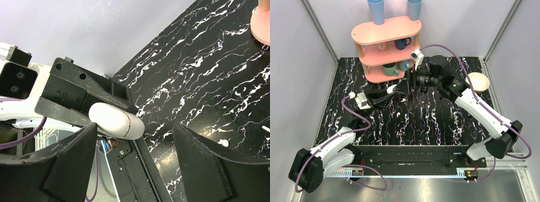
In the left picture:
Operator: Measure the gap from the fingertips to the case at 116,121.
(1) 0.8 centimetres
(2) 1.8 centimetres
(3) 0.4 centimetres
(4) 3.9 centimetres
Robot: 2
